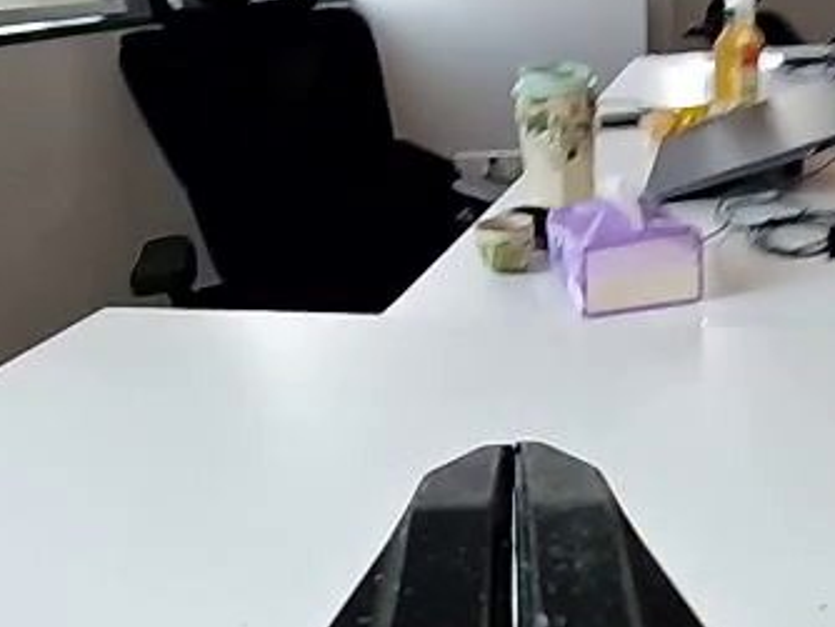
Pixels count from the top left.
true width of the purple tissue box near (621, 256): 11.1cm
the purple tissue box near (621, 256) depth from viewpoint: 56.3cm
